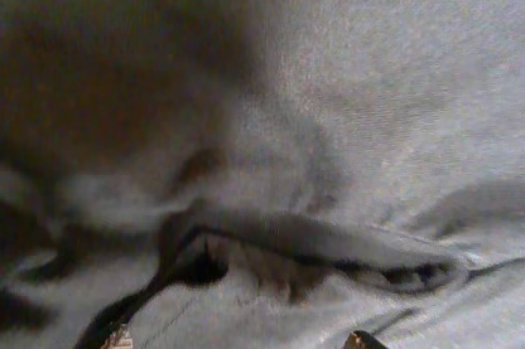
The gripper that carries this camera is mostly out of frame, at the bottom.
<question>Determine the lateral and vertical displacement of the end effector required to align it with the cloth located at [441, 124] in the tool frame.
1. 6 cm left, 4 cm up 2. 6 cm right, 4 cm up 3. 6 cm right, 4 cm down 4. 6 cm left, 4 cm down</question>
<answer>2</answer>
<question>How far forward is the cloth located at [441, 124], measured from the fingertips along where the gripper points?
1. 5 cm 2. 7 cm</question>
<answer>1</answer>
